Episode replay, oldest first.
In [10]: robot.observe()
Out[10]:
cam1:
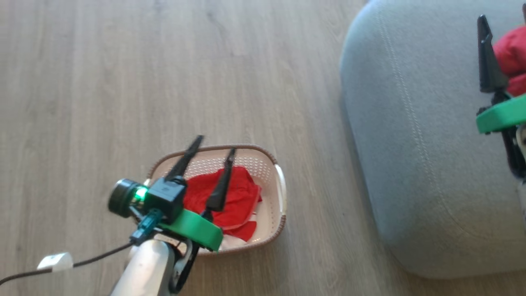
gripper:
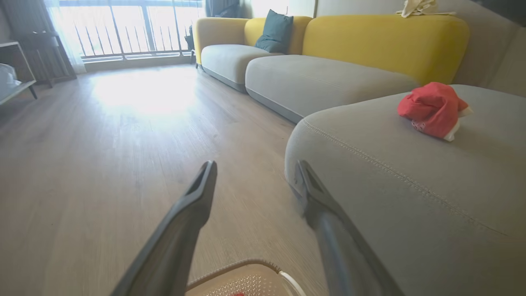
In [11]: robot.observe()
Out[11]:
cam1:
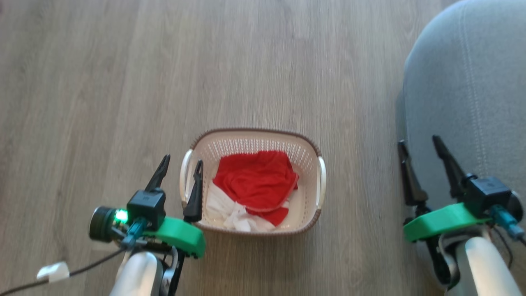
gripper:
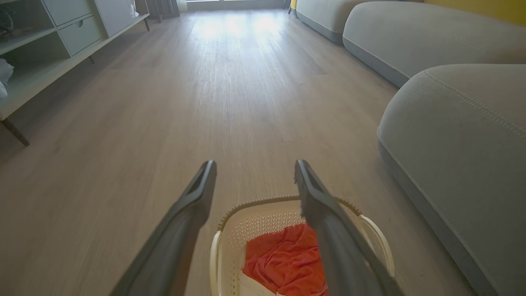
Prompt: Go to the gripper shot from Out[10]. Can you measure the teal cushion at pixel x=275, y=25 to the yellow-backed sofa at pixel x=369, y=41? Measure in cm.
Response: 87.9 centimeters

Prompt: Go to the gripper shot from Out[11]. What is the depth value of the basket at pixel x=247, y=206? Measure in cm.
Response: 41.5 centimeters

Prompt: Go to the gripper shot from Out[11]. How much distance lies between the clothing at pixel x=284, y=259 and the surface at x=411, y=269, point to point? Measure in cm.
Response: 31.2 centimeters

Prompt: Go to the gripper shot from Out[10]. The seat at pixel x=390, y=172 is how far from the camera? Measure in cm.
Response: 38.8 centimeters

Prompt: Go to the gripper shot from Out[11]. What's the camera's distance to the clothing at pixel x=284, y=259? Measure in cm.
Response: 43.8 centimeters

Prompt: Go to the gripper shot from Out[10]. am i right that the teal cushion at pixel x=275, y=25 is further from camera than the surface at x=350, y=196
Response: yes

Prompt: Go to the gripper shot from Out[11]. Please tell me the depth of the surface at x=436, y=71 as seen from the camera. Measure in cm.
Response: 46.9 centimeters

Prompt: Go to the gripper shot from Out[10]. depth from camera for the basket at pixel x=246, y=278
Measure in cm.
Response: 42.8 centimeters

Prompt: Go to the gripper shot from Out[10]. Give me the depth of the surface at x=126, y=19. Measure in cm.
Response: 265.6 centimeters

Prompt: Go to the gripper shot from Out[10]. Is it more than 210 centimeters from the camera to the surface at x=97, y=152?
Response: no

